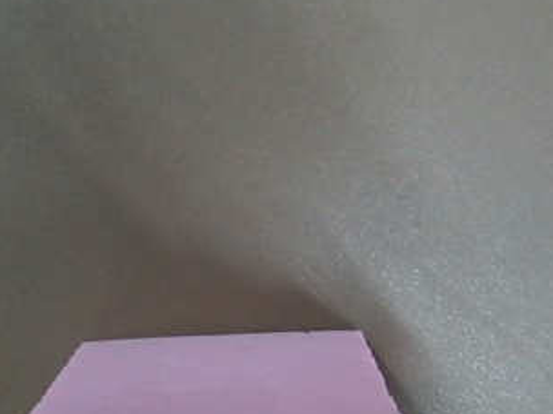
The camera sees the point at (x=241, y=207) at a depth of 6 inches.
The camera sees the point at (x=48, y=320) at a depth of 6 inches.
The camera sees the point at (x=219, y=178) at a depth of 6 inches.
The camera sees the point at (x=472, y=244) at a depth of 6 inches.
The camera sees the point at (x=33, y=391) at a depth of 6 inches.
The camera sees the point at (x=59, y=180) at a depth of 6 inches.
